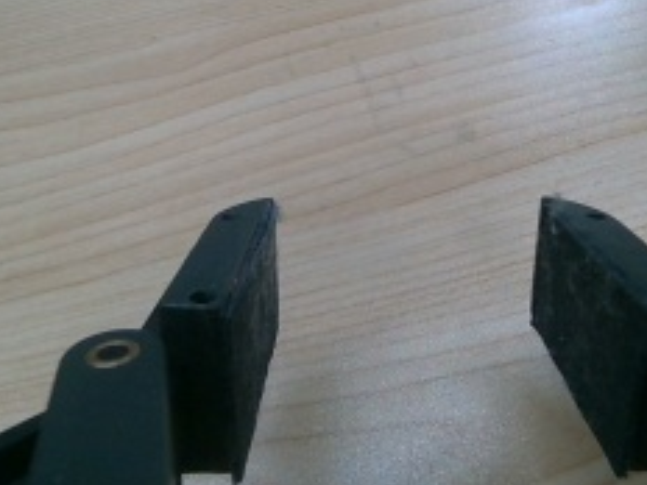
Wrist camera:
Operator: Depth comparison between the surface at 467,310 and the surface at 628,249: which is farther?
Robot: The surface at 467,310 lies farther out.
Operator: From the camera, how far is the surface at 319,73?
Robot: 17.7 centimetres, roughly.
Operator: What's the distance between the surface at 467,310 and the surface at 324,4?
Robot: 11.9 centimetres
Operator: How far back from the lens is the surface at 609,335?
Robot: It's 7.8 centimetres away.
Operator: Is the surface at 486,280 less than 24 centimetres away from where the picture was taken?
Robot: Yes.
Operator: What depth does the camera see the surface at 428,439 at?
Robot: Estimated at 11.6 centimetres.
